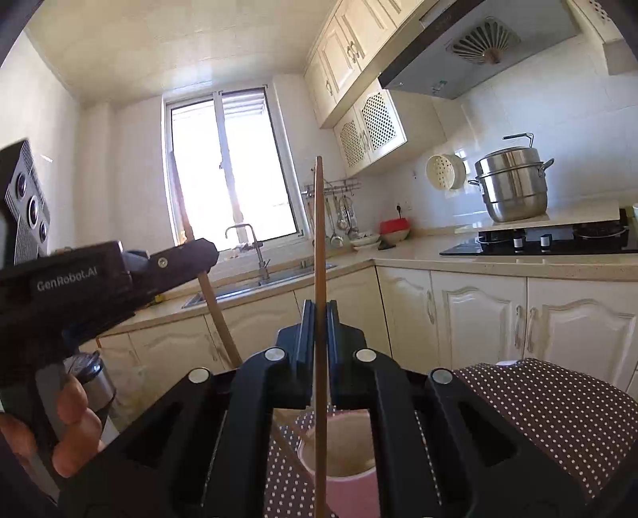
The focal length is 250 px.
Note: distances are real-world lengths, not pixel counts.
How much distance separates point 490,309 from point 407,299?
454mm

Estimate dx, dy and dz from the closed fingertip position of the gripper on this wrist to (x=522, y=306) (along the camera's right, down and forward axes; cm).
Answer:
(54.4, 12.8, 35.5)

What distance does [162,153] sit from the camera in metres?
1.410

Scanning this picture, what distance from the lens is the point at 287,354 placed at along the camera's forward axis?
0.076 meters

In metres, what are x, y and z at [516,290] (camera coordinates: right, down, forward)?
(0.530, 0.121, 0.500)

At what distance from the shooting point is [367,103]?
4.282ft

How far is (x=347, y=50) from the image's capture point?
3.598 ft

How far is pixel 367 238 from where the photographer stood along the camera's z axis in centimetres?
163.9

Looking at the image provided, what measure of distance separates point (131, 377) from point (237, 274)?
962 mm

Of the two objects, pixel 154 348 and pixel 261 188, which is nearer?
pixel 154 348

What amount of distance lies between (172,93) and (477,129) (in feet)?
7.012

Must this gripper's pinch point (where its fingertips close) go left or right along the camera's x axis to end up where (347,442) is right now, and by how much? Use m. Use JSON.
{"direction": "right", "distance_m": 0.022}

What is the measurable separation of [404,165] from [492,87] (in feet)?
2.952

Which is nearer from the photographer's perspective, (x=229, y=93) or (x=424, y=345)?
(x=424, y=345)

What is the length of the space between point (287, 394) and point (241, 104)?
7.029 feet

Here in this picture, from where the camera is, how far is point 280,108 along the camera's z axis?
1692 mm

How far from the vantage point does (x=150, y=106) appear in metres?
1.348

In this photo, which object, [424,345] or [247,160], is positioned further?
[247,160]

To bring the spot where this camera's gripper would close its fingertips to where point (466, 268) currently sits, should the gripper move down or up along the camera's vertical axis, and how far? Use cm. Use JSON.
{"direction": "down", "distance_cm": 3.7}

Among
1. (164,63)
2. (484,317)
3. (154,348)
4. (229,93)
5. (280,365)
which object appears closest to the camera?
(280,365)

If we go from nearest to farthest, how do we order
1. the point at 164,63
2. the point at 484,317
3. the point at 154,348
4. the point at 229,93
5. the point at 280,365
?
the point at 280,365 < the point at 484,317 < the point at 154,348 < the point at 164,63 < the point at 229,93

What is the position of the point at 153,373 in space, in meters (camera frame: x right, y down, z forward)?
(-0.805, 0.618, 0.860)

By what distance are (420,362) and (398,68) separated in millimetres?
1310

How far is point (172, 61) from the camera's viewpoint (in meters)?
1.072

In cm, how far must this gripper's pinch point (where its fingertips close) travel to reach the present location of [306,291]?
100.9

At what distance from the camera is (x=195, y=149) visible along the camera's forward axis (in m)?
1.589

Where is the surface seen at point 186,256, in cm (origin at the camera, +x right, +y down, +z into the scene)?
(-7.2, 0.6, 11.8)
